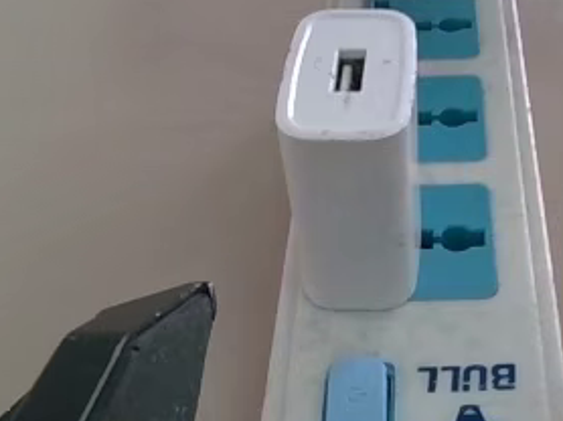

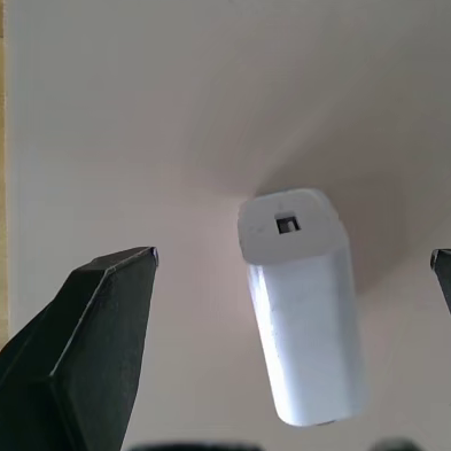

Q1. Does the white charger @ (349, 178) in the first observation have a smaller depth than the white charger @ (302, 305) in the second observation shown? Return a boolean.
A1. False

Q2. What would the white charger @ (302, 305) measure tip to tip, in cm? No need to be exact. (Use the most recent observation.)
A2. Approximately 6 cm

